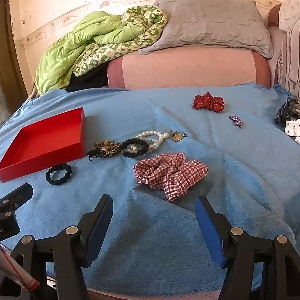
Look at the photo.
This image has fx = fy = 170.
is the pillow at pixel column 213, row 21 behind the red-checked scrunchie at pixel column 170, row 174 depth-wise Yep
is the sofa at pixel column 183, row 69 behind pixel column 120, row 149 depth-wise Yep
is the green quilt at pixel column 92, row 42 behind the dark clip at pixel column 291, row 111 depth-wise Yep
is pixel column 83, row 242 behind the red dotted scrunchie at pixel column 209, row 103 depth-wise Nope
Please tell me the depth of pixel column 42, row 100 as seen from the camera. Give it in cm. Roughly 72.3 centimeters.
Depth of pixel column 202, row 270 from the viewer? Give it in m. 0.133 meters.
